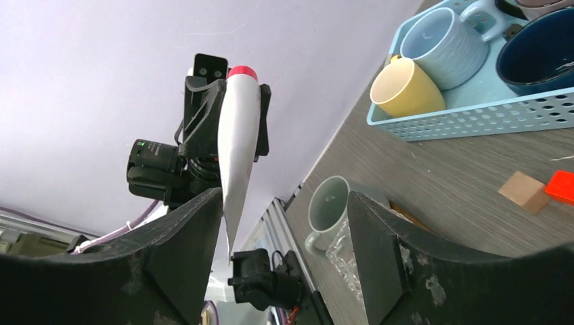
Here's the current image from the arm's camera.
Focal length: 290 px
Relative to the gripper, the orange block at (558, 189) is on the right.
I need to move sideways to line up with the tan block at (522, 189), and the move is 0.25 meters to the right.
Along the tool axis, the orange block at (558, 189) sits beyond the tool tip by 0.08 meters.
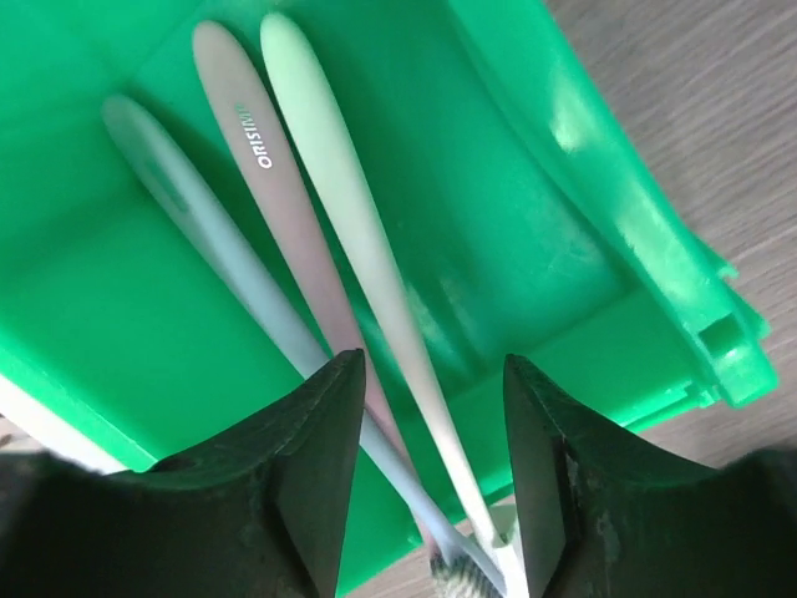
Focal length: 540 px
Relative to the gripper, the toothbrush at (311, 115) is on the left.
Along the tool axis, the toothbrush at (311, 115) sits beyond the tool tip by 0.04 meters.
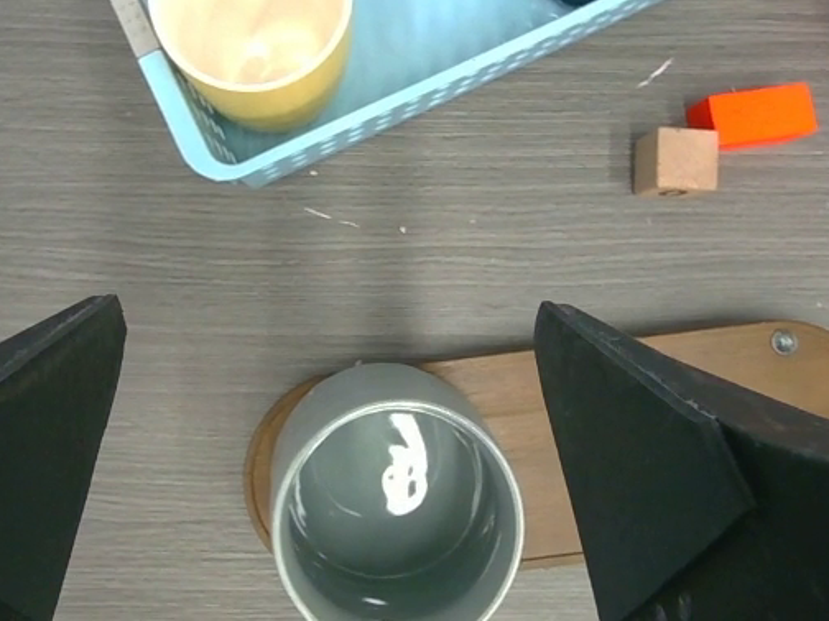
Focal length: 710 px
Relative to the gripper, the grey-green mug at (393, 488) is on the right.
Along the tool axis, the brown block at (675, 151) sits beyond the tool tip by 0.17 meters.
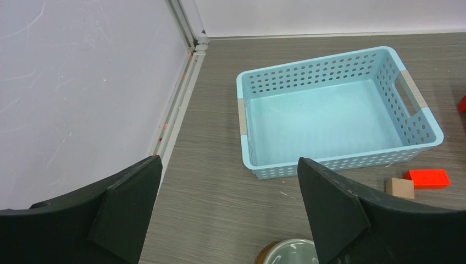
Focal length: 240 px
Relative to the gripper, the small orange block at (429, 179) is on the right.
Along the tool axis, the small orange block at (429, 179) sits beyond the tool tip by 0.10 meters.
